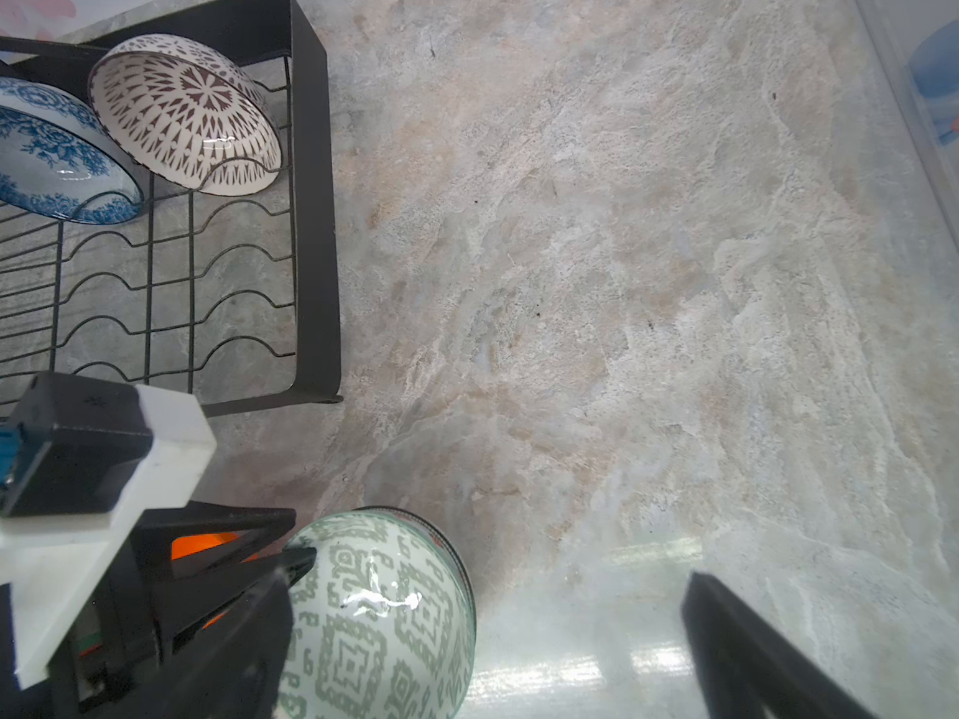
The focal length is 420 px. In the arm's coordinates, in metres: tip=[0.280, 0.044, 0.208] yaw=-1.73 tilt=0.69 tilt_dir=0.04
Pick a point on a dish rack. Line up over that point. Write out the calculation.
Dish rack: at (191, 298)
Spot straight below the gripper: (533, 501)
Gap right in the image ≈ -0.278 m
Gap up in the image ≈ 0.150 m
Image right, in the arm's axes = (cos(yaw), sin(yaw)) = (cos(-1.73), sin(-1.73)) = (-0.159, -0.987)
Image up, in the arm's axes = (-sin(yaw), cos(yaw)) = (0.987, -0.159)
Move = gap right × image right + gap up × image up = -0.278 × (-0.159, -0.987) + 0.150 × (0.987, -0.159) = (0.192, 0.251) m
Target = tip + move = (0.280, 0.044) + (0.192, 0.251) = (0.472, 0.295) m
Length of the move = √(0.192² + 0.251²) = 0.316 m
Lined up to begin with (within 0.02 m)? 0.316 ≥ 0.02, so no
